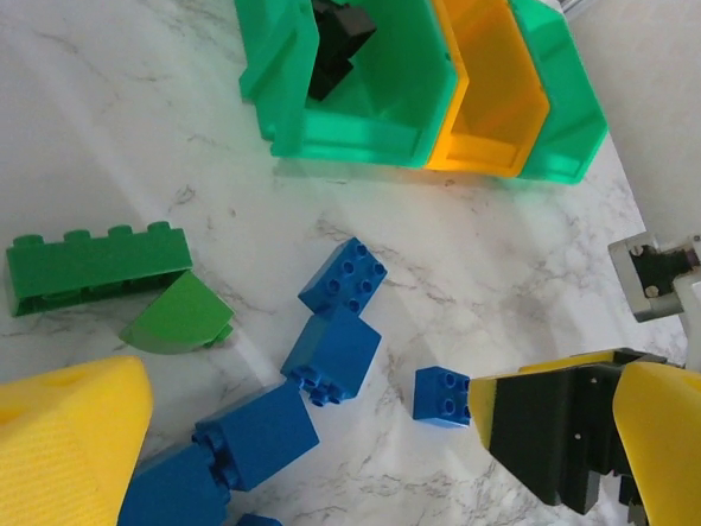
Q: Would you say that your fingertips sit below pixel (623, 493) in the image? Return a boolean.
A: False.
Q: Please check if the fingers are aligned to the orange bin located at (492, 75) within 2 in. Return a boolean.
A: False
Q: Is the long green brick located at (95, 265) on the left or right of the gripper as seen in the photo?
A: The answer is left.
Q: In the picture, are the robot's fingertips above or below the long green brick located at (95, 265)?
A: The robot's fingertips appear below the long green brick located at (95, 265) in the picture.
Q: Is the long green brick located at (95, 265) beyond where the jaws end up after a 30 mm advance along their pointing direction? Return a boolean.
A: True
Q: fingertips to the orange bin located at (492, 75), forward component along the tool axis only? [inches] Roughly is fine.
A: About 15 in.
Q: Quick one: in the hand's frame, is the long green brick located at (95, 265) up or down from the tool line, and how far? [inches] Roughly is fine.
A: Go 1 in down.
